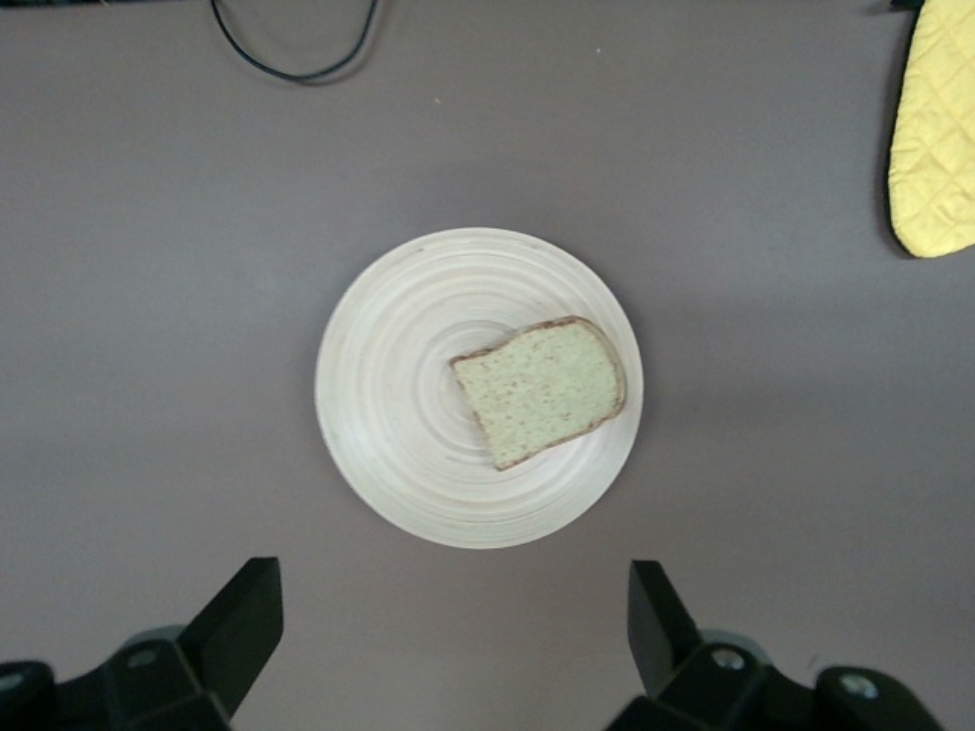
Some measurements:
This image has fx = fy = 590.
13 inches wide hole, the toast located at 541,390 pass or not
yes
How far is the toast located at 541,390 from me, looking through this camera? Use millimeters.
around 546 millimeters
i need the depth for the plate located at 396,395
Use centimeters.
around 57.0 centimeters
